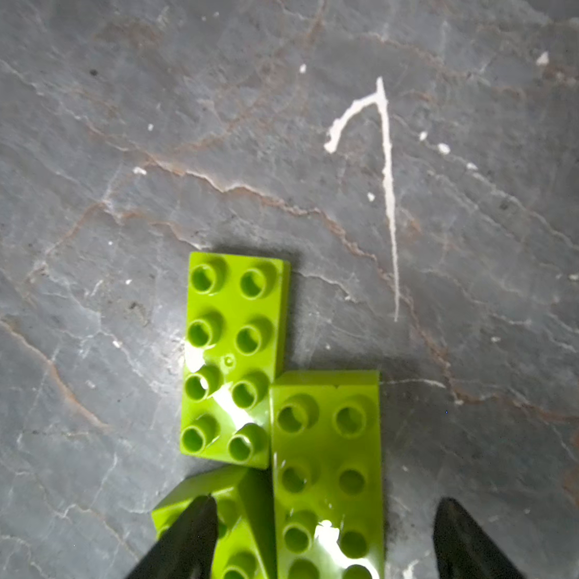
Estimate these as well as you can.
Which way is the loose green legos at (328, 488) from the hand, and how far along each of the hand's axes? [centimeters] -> right by 0.1, up by 0.1 and forward by 0.6
